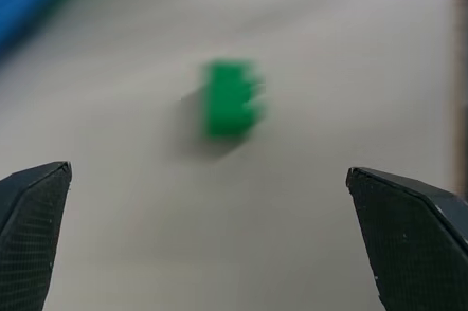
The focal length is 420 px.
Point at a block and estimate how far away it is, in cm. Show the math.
Location: (233, 97)
Opposite edges: (201, 101), (258, 101)
Size in pixels = 258 - 201 = 57 px
Physical size ~ 2.4 cm
Depth = focal length * physical size / size in pixels = 420 * 2.4 / 57 = 17.7 cm
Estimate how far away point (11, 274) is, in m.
0.07
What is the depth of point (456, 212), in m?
0.07
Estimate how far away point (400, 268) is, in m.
0.08
